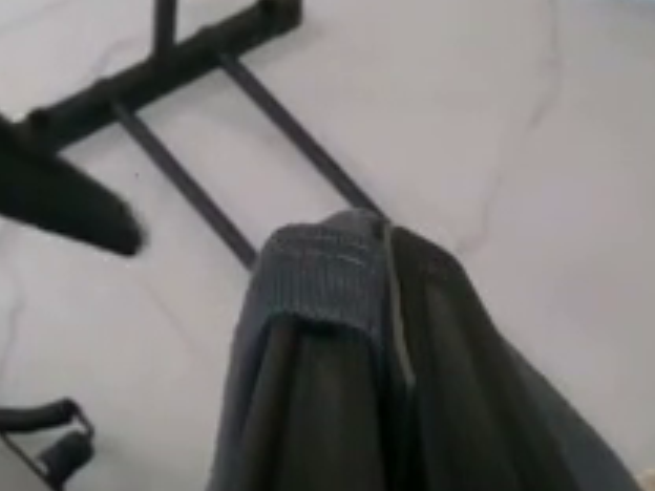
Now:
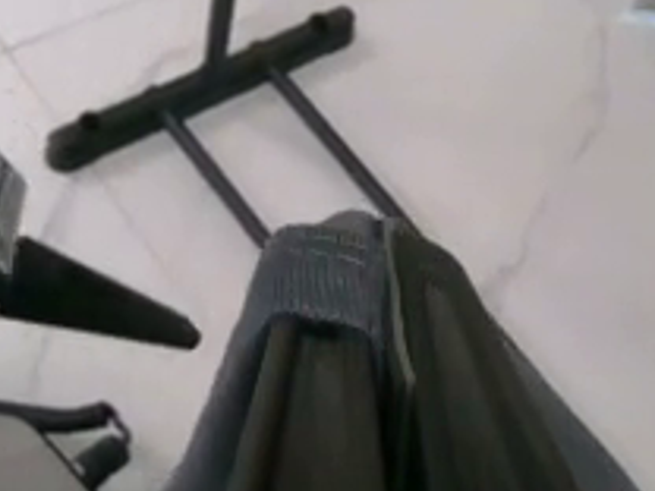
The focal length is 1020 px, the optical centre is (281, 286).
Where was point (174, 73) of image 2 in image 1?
[123, 65]
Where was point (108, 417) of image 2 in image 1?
[72, 413]
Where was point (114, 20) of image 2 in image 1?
[60, 14]
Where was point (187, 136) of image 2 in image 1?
[140, 128]
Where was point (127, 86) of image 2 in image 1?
[76, 81]
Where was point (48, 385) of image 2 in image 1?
[11, 389]
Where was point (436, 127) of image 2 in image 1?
[390, 104]
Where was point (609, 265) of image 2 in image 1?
[570, 232]
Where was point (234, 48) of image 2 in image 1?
[182, 35]
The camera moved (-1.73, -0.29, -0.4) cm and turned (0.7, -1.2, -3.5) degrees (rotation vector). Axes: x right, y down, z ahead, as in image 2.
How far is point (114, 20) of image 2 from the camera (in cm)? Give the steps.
In image 1: (60, 14)
Lens distortion: small
With the camera's turn undone = (60, 14) rotated by (-0.7, 1.2, 3.5) degrees = (99, 16)
Disparity in x = 99 − 114 = -15 px
Pixels from centre = 99 − 281 = -182 px
Depth = (focal length × move right − pixels from centre × move ahead) ÷ disparity = (1020 × (-1.73) − (-182) × (-0.4)) ÷ (-15) = (-1764.6 − 72.8) ÷ (-15) = -1837.4 ÷ (-15) = 122.5 cm
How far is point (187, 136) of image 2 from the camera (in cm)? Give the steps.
In image 1: (140, 128)
Lens distortion: small
With the camera's turn undone = (140, 128) rotated by (-0.7, 1.2, 3.5) degrees = (171, 133)
Disparity in x = 171 − 187 = -16 px
Pixels from centre = 171 − 281 = -110 px
Depth = (focal length × move right − pixels from centre × move ahead) ÷ disparity = (1020 × (-1.73) − (-110) × (-0.4)) ÷ (-16) = (-1764.6 − 44) ÷ (-16) = -1808.6 ÷ (-16) = 113.0 cm
